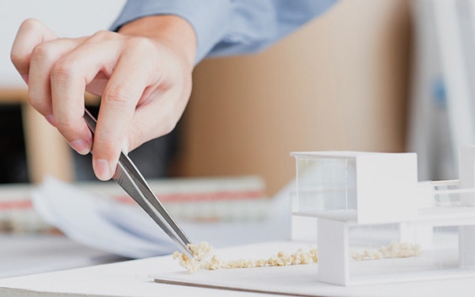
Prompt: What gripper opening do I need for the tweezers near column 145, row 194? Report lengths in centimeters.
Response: 0.9

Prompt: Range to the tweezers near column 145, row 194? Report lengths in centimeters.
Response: 68.0

